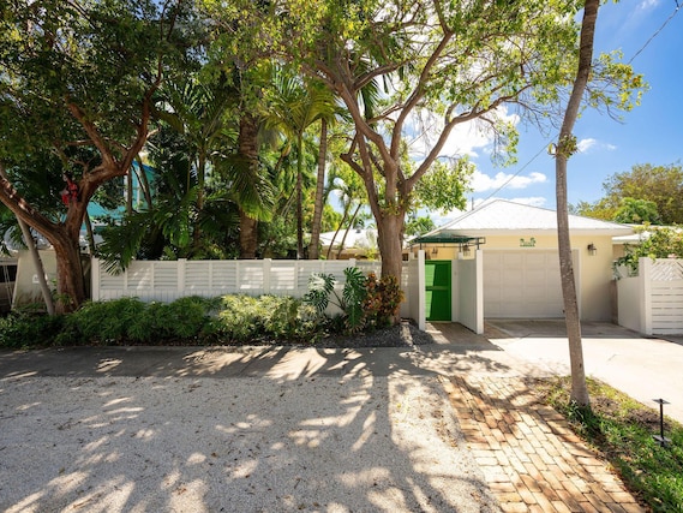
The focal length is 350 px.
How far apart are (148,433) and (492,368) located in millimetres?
4755

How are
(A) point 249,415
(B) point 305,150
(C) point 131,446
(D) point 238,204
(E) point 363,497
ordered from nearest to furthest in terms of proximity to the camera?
(E) point 363,497 → (C) point 131,446 → (A) point 249,415 → (D) point 238,204 → (B) point 305,150

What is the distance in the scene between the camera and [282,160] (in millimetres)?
13139

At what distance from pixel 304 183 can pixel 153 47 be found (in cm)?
932

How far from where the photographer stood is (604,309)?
32.3ft

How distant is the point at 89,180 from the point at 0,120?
2214 mm

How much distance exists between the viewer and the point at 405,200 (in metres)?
7.93

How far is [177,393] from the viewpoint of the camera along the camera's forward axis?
462cm

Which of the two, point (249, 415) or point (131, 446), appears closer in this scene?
point (131, 446)

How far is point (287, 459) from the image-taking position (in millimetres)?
2998

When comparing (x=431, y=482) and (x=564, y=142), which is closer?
(x=431, y=482)

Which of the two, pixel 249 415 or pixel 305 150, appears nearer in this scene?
pixel 249 415

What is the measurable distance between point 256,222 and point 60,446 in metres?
6.48

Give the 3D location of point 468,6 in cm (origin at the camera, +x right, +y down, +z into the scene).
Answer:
(213, -416, 572)

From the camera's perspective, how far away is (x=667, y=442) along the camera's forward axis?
9.95 ft

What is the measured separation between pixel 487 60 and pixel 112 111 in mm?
7790

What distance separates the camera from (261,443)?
10.7 feet

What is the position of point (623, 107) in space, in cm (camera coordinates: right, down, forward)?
(464, -245, 553)

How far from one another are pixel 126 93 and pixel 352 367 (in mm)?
6866

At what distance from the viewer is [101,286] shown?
8.36m

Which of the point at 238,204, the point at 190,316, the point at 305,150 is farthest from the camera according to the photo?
the point at 305,150

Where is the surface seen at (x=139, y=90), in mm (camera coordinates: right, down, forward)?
(-3888, -3207, 6900)

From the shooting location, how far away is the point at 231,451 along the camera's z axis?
3151 mm
